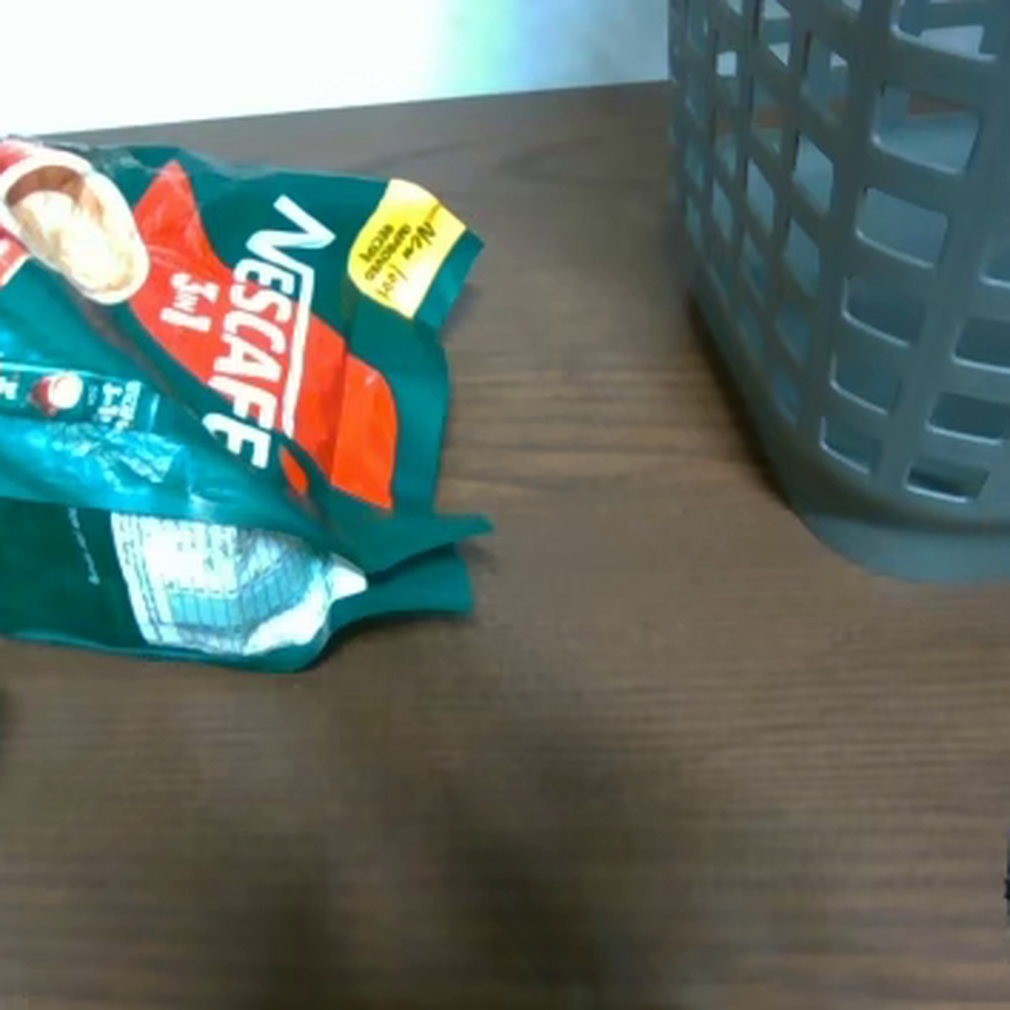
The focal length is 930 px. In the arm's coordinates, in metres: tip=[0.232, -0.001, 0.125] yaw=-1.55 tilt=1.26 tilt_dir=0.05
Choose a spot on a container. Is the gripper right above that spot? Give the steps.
Container: at (980, 292)
Where the gripper would land: below the picture
Gap right in the picture ≈ 0.116 m
Gap up in the picture ≈ 0.123 m
Picture right, in the arm's axes = (cos(yaw), sin(yaw)) = (cos(-1.55), sin(-1.55)) = (0.021, -1.000)
Picture up, in the arm's axes = (-sin(yaw), cos(yaw)) = (1.000, 0.021)
Move = gap right * picture right + gap up * picture up = 0.116 * (0.021, -1.000) + 0.123 * (1.000, 0.021) = (0.125, -0.113) m
Target = tip + move = (0.232, -0.001) + (0.125, -0.113) = (0.357, -0.114) m
Length of the move = sqrt(0.125^2 + (-0.113)^2) = 0.169 m
Lined up (within 0.02 m)? 0.169 >= 0.02, so no
